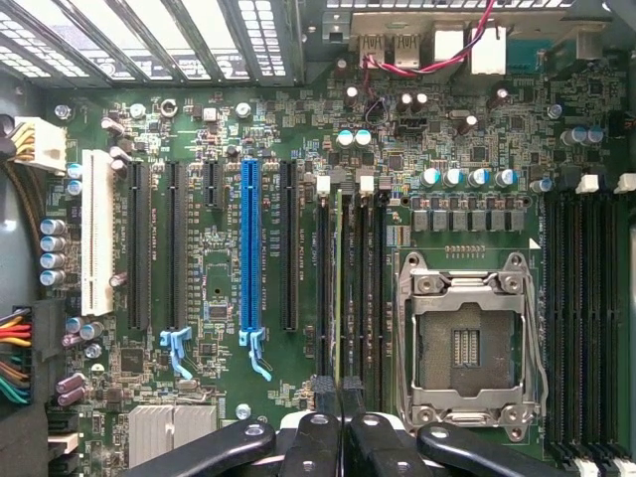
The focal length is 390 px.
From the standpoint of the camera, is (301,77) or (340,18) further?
(301,77)

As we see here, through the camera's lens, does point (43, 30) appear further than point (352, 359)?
No

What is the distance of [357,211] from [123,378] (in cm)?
16.0

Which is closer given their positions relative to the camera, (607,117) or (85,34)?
(85,34)

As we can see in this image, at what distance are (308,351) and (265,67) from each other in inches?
5.95

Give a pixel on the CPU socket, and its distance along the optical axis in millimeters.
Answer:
(465, 343), 214 millimeters

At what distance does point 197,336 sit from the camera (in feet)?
0.71

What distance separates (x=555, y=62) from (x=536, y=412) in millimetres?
193

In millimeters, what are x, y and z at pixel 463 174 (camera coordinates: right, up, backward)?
(81, 38, -216)

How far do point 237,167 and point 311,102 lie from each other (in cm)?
5.5

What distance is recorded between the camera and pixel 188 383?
216mm

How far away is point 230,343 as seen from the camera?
21.7 centimetres

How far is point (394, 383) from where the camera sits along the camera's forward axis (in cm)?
21.4

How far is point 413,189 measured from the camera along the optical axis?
0.711 feet

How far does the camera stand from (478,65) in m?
0.19

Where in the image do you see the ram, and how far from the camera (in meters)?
(339, 287), 0.213 meters

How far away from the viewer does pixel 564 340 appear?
0.701 feet

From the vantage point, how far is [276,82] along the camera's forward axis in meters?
0.21

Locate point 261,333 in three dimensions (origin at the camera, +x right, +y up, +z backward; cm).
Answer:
(-3.0, -4.8, -20.9)
